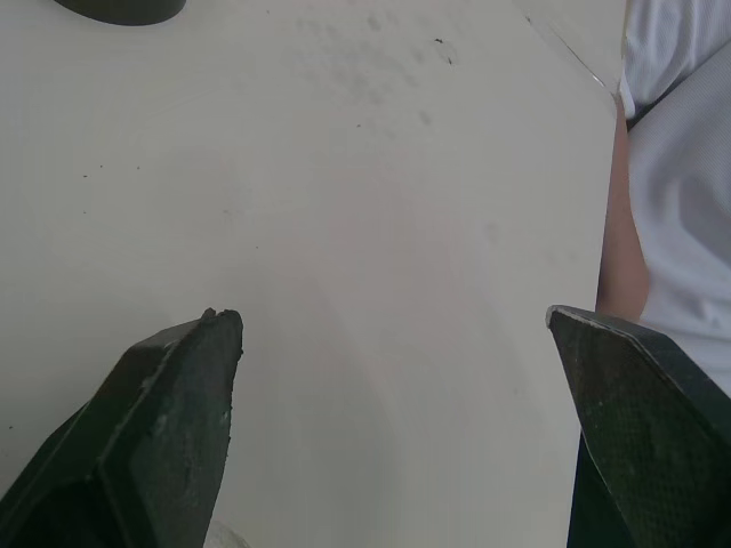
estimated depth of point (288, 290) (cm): 13.2
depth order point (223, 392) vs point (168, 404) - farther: point (223, 392)
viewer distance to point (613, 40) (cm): 39.4
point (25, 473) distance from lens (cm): 5.7
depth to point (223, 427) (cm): 8.6
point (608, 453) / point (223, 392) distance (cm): 7.1
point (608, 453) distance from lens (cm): 7.8
